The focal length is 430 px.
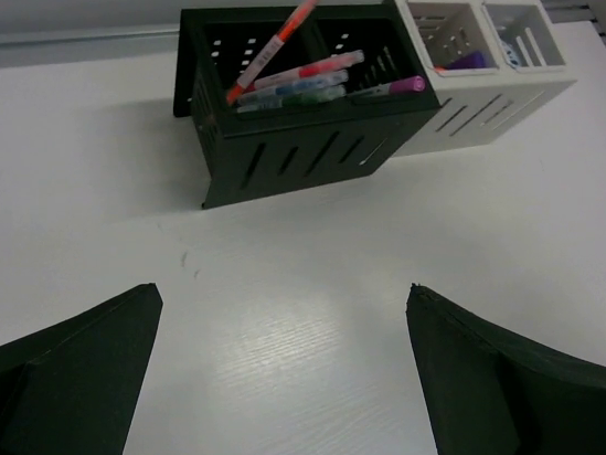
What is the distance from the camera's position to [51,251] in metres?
0.348

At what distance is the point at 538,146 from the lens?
0.581 m

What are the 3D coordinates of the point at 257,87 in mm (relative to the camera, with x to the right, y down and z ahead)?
(-35, -108, 337)

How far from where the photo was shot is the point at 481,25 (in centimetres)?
41.3

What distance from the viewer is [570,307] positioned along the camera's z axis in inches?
19.67

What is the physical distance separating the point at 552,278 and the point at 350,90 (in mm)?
323

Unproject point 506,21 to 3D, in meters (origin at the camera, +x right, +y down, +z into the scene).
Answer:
(0.215, -0.218, 0.463)

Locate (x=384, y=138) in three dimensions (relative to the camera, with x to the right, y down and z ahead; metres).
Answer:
(0.072, -0.078, 0.386)

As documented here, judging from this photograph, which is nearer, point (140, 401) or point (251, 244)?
point (140, 401)

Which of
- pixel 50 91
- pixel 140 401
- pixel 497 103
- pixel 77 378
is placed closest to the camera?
pixel 77 378

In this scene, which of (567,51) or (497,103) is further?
(567,51)

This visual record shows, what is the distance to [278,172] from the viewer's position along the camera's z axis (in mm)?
380

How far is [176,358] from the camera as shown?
34.9 centimetres

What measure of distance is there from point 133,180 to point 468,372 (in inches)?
14.11

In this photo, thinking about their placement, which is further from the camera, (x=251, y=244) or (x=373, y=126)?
(x=251, y=244)

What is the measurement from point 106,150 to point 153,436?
0.814ft

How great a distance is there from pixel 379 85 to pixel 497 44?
0.387 ft

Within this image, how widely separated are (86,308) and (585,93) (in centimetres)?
72.8

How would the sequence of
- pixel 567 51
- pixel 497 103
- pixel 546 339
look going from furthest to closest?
1. pixel 567 51
2. pixel 546 339
3. pixel 497 103

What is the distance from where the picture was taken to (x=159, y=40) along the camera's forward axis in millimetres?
468

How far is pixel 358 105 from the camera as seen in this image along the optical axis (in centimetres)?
33.3

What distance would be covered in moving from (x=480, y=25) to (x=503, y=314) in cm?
29.4

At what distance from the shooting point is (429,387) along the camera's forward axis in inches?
4.83
